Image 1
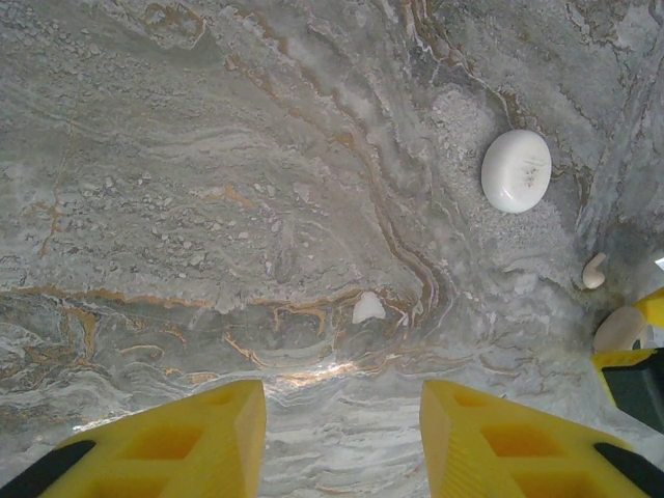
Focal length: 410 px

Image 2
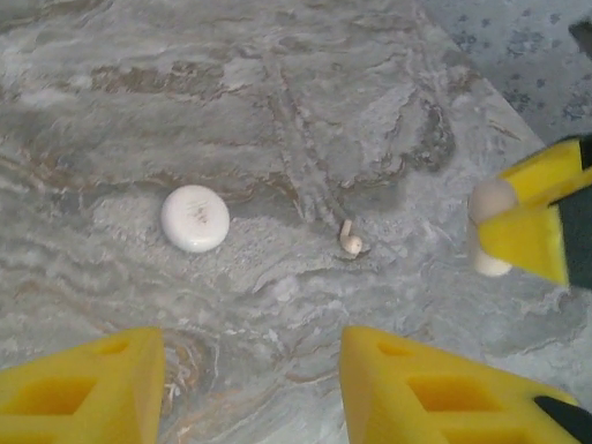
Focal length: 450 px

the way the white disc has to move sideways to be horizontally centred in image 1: left.
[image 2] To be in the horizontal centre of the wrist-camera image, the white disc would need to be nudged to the right.
